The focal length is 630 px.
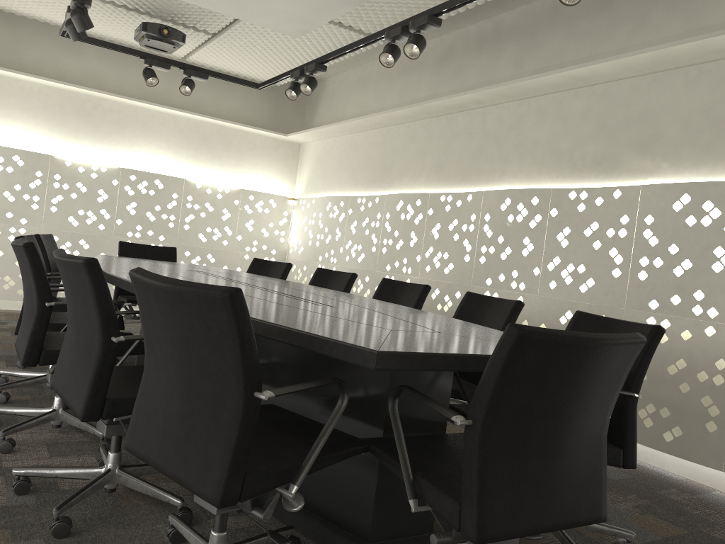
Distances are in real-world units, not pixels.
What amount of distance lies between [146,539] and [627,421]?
4.71 ft

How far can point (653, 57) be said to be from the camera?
3129 millimetres

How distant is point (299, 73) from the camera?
13.9ft

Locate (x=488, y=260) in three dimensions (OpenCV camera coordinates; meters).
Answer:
(0.84, -0.08, 4.18)

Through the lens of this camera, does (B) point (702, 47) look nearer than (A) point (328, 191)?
Yes

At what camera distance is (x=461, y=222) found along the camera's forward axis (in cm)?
445

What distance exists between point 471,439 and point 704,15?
9.47 ft

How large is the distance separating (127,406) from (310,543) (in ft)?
2.16

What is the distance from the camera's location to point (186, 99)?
6.25m

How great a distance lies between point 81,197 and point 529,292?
410 centimetres

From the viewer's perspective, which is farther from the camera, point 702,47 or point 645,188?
point 645,188

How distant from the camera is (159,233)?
609cm

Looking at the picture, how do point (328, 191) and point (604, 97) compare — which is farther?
point (328, 191)

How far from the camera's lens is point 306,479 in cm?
189

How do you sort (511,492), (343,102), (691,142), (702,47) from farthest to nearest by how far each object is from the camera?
(343,102), (691,142), (702,47), (511,492)

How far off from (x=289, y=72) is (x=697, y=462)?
135 inches

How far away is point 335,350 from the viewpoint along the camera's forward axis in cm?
140

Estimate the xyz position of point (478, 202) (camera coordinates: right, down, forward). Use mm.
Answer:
(796, -480, 4319)

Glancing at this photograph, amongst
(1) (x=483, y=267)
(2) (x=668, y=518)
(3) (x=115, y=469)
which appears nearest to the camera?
(3) (x=115, y=469)

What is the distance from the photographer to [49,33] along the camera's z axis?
557 centimetres

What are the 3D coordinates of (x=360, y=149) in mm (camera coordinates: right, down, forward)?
(-16, -1143, 5842)

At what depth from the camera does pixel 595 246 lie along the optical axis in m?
3.55

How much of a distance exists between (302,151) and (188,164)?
126 centimetres
